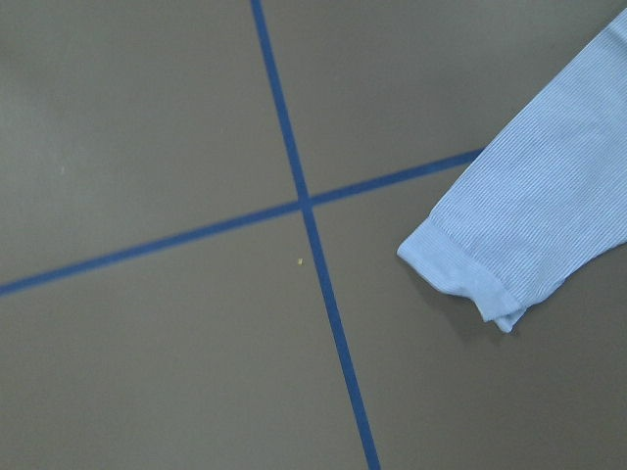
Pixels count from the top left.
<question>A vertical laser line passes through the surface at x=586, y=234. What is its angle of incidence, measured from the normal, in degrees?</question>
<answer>6 deg</answer>
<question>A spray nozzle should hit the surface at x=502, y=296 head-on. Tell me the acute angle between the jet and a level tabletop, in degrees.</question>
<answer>64 deg</answer>
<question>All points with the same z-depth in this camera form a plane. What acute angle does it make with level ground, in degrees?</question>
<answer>9 deg</answer>
